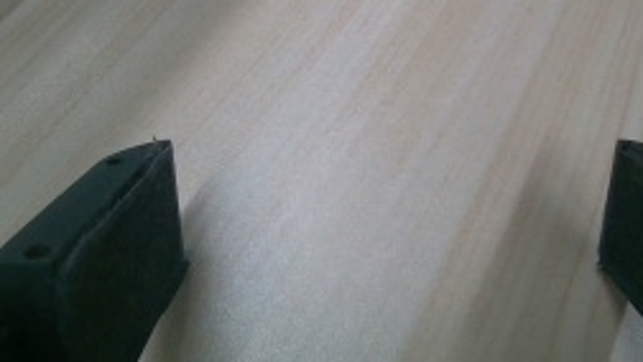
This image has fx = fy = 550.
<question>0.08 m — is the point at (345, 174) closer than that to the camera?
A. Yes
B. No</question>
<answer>B.</answer>
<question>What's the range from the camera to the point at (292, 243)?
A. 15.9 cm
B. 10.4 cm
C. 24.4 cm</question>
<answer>B.</answer>
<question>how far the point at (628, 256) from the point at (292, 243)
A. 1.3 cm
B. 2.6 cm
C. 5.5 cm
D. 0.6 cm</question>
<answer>C.</answer>
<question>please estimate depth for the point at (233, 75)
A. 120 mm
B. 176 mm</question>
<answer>A.</answer>
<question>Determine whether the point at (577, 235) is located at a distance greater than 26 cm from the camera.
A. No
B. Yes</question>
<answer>A.</answer>
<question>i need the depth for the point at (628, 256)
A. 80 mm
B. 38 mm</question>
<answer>A.</answer>
